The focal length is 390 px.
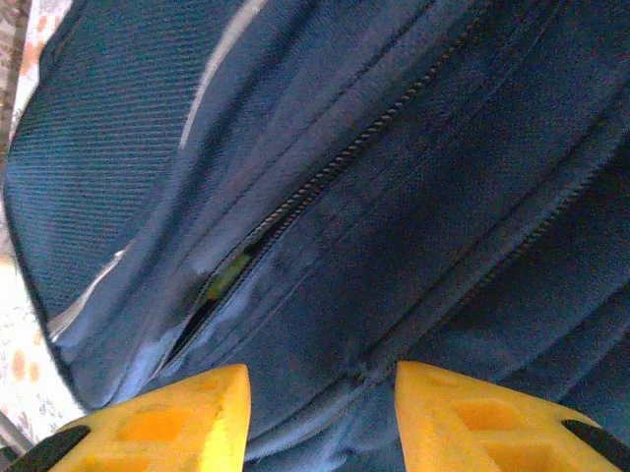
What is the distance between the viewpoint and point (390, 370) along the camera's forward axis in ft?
0.326

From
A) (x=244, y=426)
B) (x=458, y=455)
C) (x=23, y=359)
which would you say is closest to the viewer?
(x=458, y=455)

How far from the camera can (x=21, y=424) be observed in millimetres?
438

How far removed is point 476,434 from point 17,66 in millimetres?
762

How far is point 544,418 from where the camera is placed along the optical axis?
6.4cm

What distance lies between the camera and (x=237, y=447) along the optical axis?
0.268 ft

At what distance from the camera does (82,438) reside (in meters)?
0.061

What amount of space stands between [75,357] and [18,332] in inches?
16.32

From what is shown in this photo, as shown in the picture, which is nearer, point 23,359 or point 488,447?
point 488,447

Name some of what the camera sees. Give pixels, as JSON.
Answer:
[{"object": "partly open zip", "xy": [295, 202]}]

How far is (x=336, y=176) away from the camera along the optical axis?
0.309ft

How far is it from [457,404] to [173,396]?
53mm

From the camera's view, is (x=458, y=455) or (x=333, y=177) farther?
(x=333, y=177)

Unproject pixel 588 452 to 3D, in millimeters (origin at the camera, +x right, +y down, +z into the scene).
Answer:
(39, 32, 55)

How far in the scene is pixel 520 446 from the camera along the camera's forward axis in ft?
0.190

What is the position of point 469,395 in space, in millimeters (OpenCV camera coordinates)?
(28, 30, 72)

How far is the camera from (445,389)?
74mm
